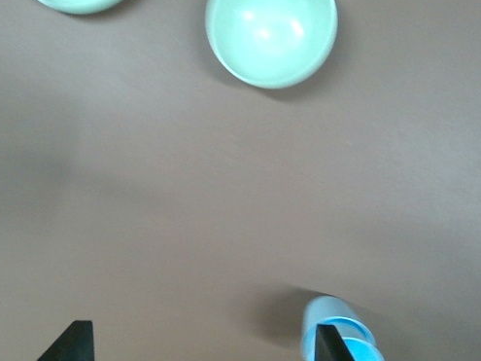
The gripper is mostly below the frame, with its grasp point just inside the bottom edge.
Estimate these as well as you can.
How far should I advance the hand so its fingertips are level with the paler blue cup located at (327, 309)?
about 28.3 centimeters

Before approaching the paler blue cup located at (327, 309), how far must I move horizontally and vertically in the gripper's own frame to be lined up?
right by 13.0 centimeters; down by 9.4 centimeters

